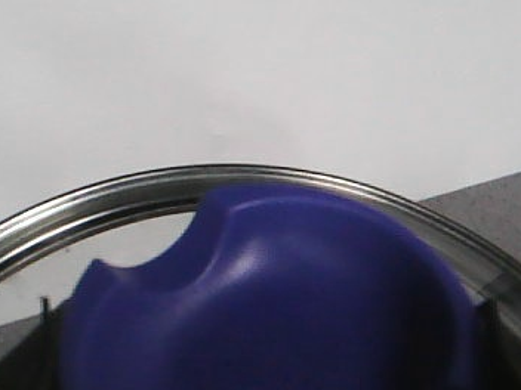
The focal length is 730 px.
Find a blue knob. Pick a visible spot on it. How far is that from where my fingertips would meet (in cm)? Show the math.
Where the fingertips would meet: at (275, 355), depth ≈ 11.6 cm
Blue knob: at (258, 375), depth ≈ 10.7 cm
Ahead = object depth − fingertip depth = 10.7 − 11.6 = -0.9 cm
Right of the fingertips ≈ -0.2 cm
Down from the fingertips ≈ 0.0 cm
Total distance = √(ahead² + right² + down²) = √((-0.9)² + (-0.2)² + 0.0²) = 0.9 cm
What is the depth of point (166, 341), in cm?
10.6
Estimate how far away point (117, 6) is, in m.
0.38
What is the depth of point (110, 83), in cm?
39.6
